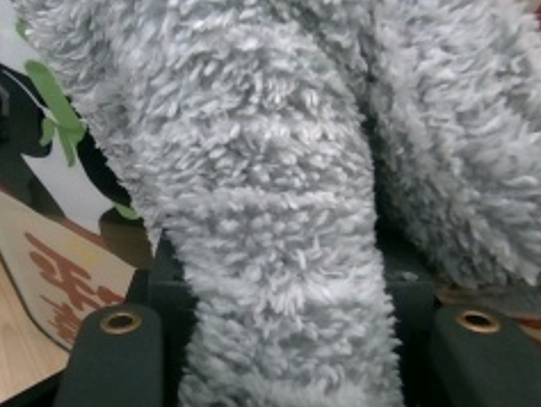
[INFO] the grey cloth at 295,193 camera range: 0.070 meters.
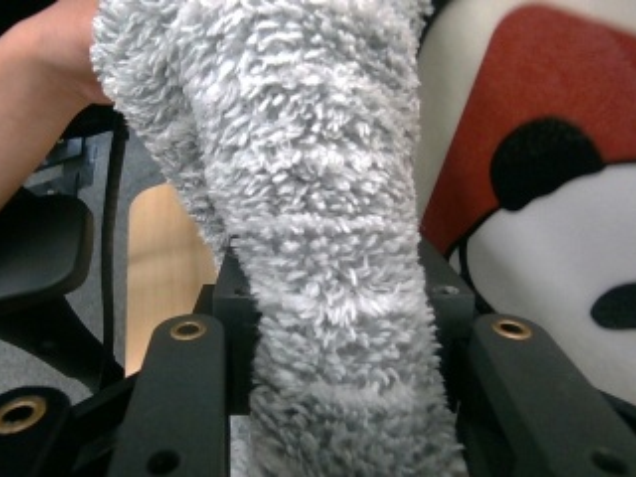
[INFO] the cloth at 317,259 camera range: 0.073 meters.
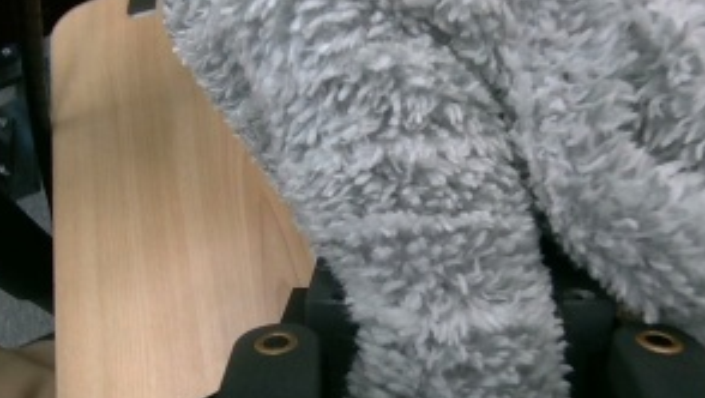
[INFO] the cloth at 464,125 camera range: 0.073 meters.
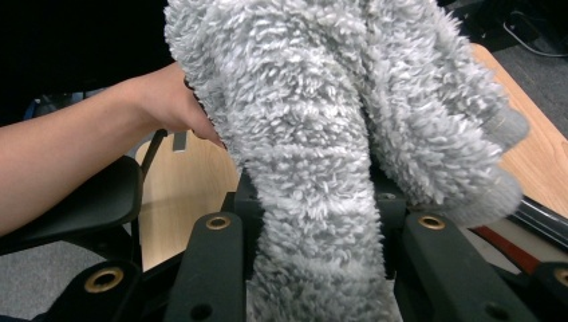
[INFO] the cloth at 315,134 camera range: 0.070 meters.
